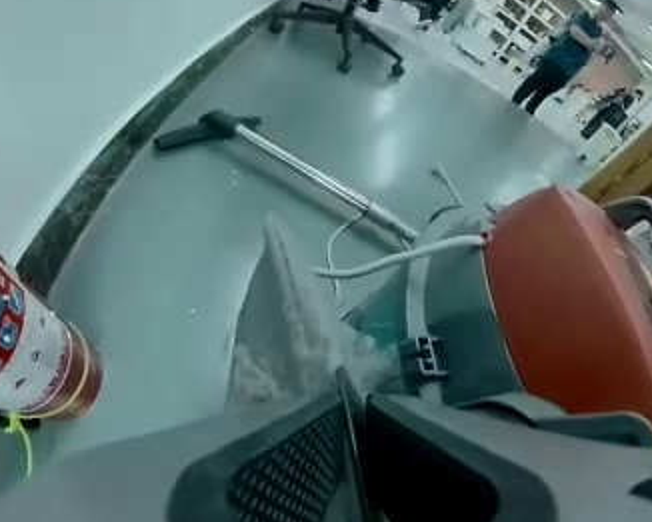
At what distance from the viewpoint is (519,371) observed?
137 mm

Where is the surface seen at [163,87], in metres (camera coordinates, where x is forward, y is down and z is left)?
(0.565, -0.374, 0.360)

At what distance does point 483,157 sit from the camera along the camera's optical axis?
1.217 m

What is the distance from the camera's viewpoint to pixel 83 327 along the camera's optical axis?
386 millimetres

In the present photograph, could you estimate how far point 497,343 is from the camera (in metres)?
0.151

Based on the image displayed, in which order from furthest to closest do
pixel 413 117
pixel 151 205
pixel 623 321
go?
pixel 413 117, pixel 151 205, pixel 623 321

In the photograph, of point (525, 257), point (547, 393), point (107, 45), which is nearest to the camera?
point (547, 393)

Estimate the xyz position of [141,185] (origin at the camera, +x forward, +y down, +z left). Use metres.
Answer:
(0.535, -0.145, 0.361)

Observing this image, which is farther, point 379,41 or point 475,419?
point 379,41

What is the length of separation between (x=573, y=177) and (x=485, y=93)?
923 mm

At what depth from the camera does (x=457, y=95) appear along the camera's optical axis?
1568 mm

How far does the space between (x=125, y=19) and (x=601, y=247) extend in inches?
24.83

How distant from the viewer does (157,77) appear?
53.7 cm

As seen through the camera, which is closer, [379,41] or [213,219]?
[213,219]

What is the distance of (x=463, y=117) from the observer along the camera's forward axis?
4.587 feet

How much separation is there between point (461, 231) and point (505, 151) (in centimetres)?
154.2

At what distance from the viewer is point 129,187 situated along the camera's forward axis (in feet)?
1.716

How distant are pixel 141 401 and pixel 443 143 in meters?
1.246

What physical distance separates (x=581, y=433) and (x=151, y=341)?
493 mm

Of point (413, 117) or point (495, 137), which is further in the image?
point (495, 137)

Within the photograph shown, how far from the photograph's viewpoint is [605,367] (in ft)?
0.332

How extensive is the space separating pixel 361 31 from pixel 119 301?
4.862ft

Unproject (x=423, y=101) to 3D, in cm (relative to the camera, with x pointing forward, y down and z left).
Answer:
(128.8, -76.7, -45.4)
